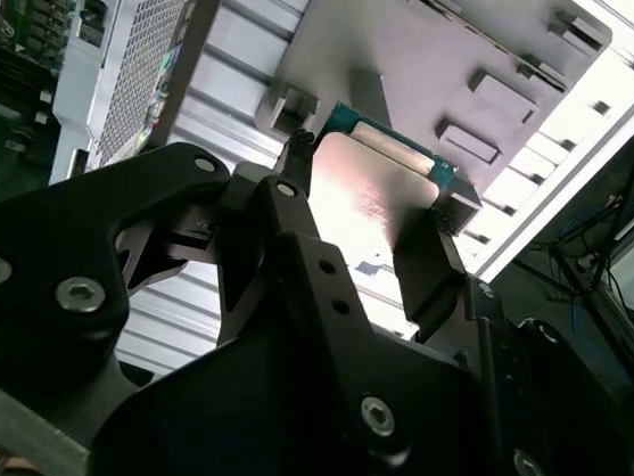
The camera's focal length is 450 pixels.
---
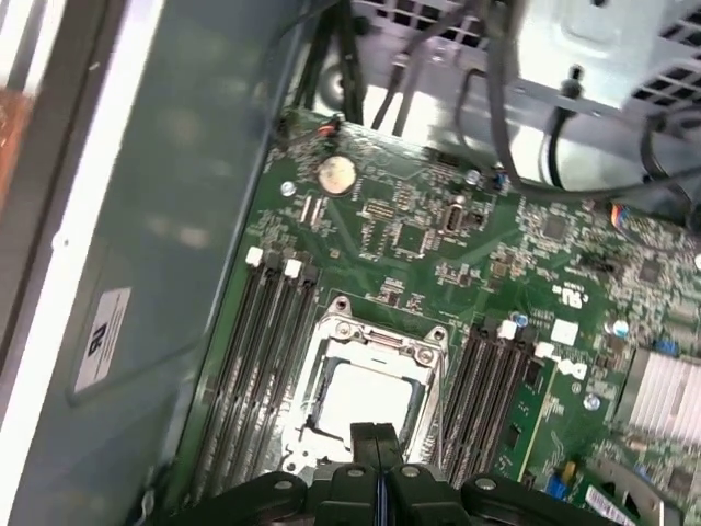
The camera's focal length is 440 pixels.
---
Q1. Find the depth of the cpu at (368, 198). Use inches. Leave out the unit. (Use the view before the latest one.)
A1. 5.9

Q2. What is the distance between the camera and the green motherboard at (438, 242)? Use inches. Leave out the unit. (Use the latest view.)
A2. 9.4

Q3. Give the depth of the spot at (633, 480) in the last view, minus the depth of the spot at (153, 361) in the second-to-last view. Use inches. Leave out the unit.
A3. -15.6

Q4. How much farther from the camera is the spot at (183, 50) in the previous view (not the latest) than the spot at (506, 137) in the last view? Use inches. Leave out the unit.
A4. 6.3

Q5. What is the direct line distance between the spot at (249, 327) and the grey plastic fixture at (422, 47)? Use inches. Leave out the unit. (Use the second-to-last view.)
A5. 12.6

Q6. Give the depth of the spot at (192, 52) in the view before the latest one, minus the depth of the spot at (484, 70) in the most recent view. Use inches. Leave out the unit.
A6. 3.8

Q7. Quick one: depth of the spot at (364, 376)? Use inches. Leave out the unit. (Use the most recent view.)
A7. 9.1

